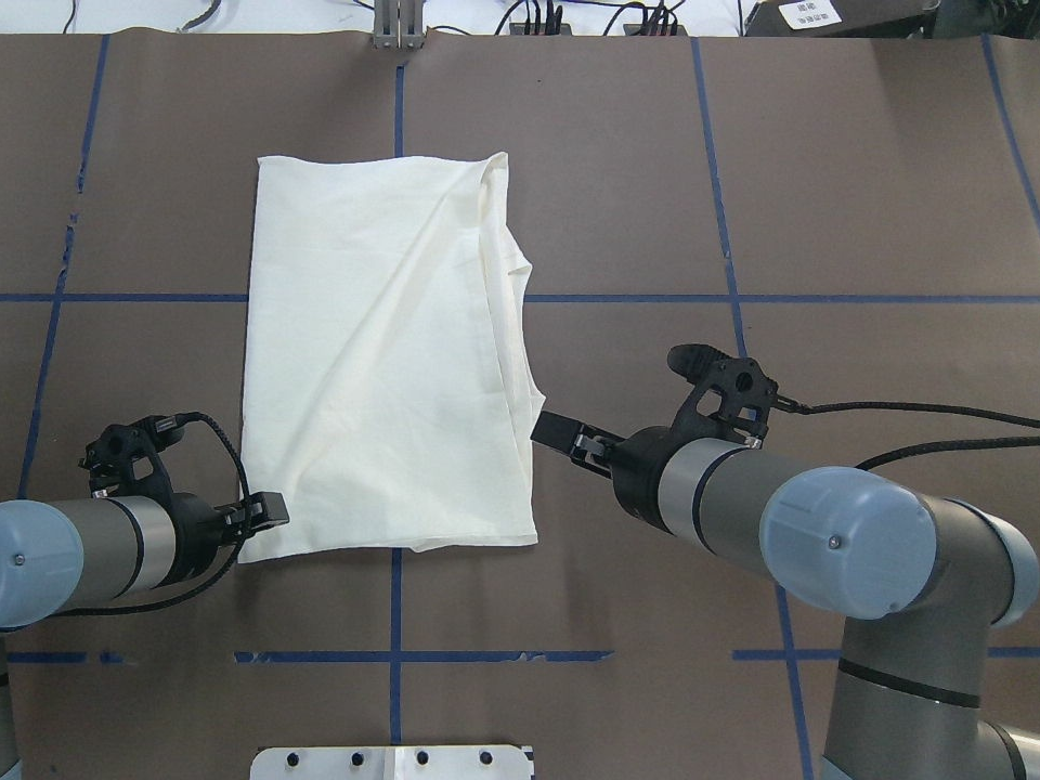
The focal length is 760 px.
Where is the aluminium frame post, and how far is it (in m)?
(397, 24), 0.991 m
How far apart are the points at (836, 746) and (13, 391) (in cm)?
83.9
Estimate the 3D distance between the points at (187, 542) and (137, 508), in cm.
5.6
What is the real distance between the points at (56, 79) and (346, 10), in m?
0.455
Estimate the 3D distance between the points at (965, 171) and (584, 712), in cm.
83.9
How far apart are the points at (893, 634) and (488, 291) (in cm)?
55.5
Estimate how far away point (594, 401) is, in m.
0.857
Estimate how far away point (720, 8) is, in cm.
120.6
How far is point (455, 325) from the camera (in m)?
0.876
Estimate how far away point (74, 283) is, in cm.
89.8
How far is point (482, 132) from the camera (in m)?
0.982
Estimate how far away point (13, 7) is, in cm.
119.6
